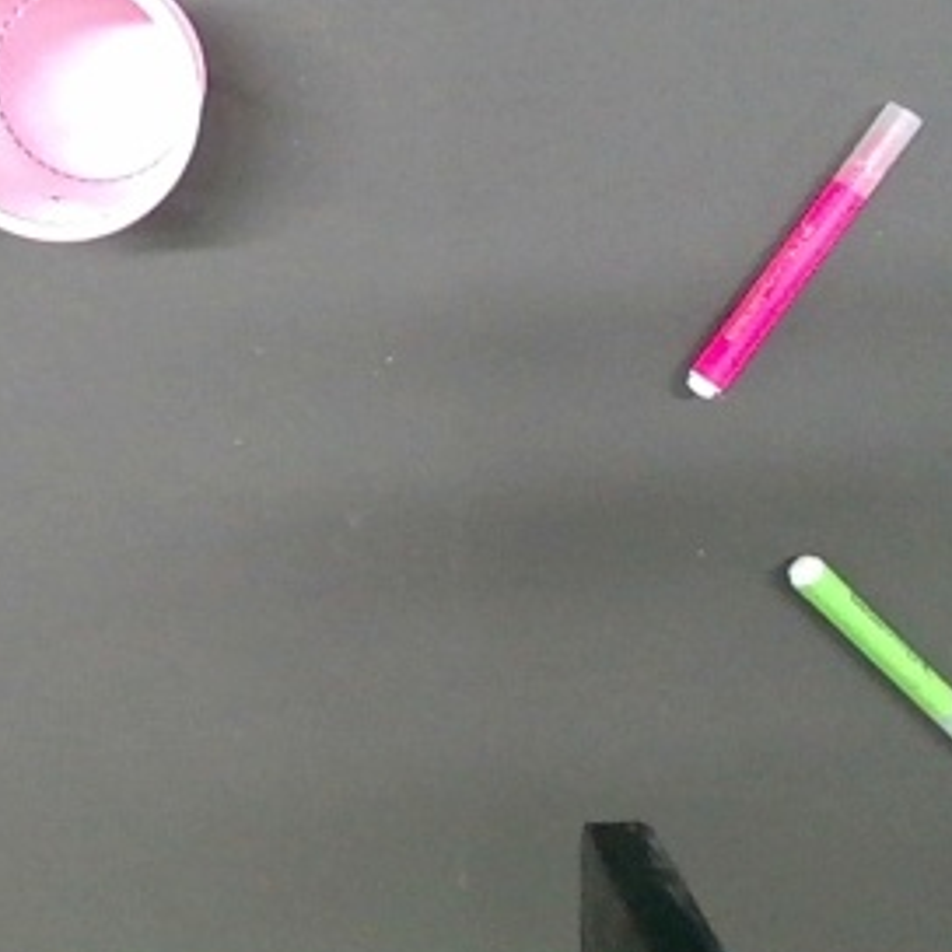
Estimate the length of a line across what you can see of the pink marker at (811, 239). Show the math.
Real size ≈ 13.5 cm
Edge pixels: (699, 392), (909, 108)
Size in the image = sqrt((909 - 699)^2 + (392 - 108)^2) = 353 px
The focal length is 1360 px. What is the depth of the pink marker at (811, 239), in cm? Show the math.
Distance from the camera = focal length * real size / size in the image = 1360 * 13.5 / 353 = 52.0 cm
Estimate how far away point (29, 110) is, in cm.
51.7
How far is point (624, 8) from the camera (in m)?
0.51
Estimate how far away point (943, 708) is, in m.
0.59
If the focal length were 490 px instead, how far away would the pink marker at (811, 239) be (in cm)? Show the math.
Distance from the camera = focal length * real size / size in the image = 490 * 13.5 / 353 = 18.7 cm
